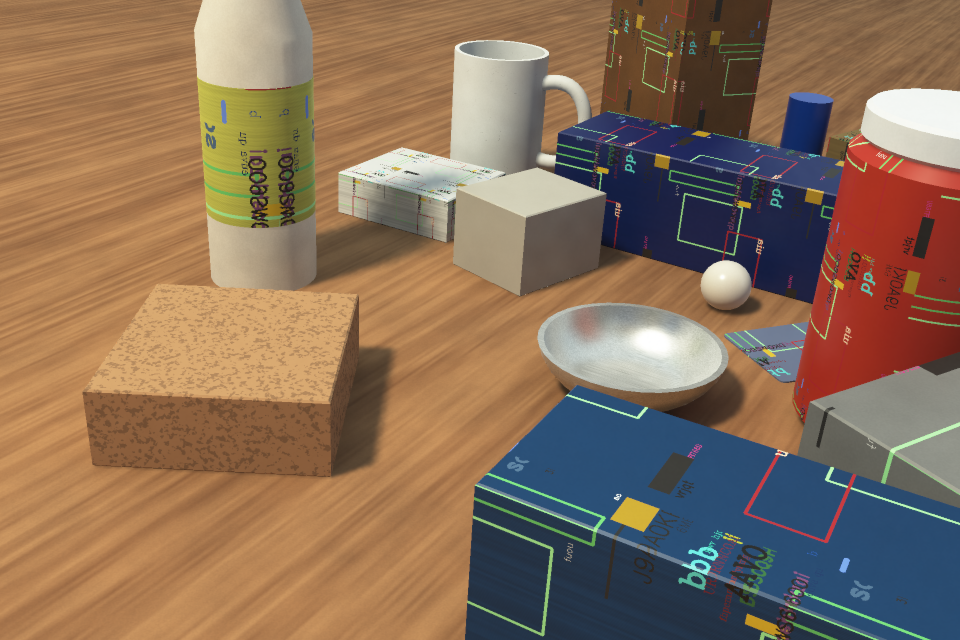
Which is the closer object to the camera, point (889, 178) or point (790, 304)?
point (889, 178)

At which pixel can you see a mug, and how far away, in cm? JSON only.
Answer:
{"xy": [505, 105], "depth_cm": 69.8}

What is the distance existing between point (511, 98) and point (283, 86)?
0.218 m

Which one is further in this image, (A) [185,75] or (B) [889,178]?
(A) [185,75]

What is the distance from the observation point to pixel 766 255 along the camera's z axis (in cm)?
59.9

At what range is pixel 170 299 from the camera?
0.474 metres

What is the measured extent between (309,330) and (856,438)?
0.235 meters

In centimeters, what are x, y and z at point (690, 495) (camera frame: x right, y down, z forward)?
(6.2, 5.1, 29.9)

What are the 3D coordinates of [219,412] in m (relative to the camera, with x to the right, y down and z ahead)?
(-0.103, 0.037, 0.403)

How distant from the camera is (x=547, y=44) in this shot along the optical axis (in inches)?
47.99

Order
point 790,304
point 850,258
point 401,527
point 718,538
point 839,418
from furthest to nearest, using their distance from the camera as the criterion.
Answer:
1. point 790,304
2. point 850,258
3. point 401,527
4. point 839,418
5. point 718,538

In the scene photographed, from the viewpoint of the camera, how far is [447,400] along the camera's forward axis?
1.562ft

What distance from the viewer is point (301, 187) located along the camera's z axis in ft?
1.809

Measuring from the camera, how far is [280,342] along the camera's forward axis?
1.451 ft

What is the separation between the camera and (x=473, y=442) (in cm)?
44.6

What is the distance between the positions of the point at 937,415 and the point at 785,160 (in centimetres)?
30.4

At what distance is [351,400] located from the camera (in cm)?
47.1

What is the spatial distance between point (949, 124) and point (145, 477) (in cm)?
34.4
